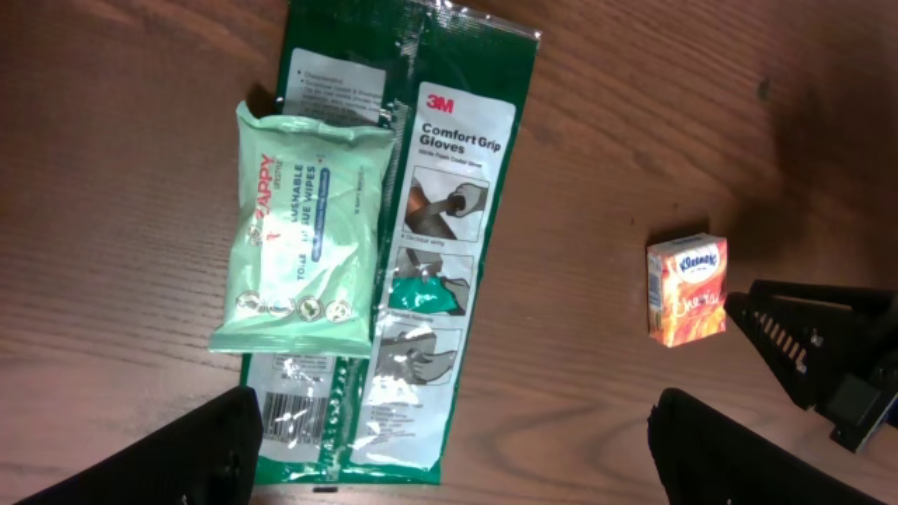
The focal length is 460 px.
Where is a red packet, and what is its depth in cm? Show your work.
Pixel: (688, 260)
Edge pixels: (687, 238), (689, 341)
Span in pixels = sqrt((689 - 687)^2 + (341 - 238)^2) = 103 px
Real span: about 7.8 cm
Distance = focal length * real span / span in pixels = 460 * 7.8 / 103 = 34.8 cm
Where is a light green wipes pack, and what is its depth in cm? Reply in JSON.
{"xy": [313, 163], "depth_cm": 22.4}
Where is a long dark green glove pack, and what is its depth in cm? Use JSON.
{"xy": [413, 68], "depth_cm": 25.0}
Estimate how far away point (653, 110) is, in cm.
31.2
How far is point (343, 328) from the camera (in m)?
0.254
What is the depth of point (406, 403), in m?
0.289
